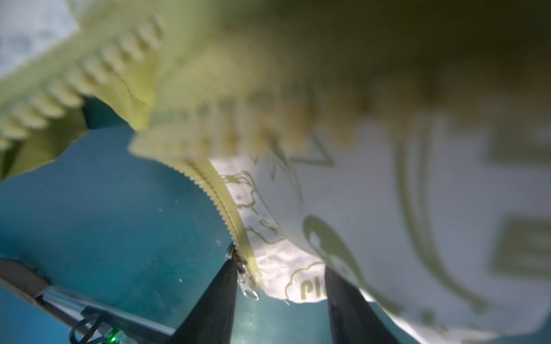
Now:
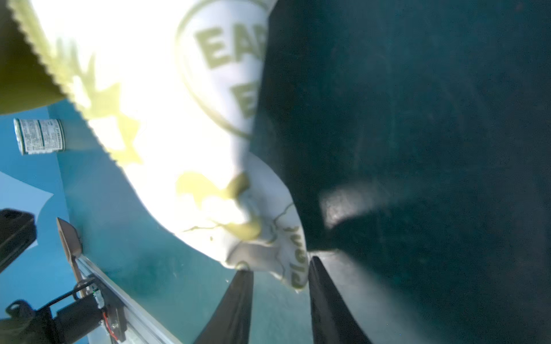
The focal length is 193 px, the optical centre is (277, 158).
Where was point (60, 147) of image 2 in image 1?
out of view
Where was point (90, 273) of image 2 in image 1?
[84, 306]
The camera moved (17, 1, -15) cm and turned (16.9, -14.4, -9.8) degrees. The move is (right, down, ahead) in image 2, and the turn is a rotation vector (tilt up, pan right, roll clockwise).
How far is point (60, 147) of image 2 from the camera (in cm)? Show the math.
In image 1: out of view, so can't triangulate
Depth by eye ~ 45.6 cm
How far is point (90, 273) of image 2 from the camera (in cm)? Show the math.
In image 1: (84, 306)
Lens distortion: small, but non-square pixels can throw off triangulation
Depth by eye ~ 44.9 cm
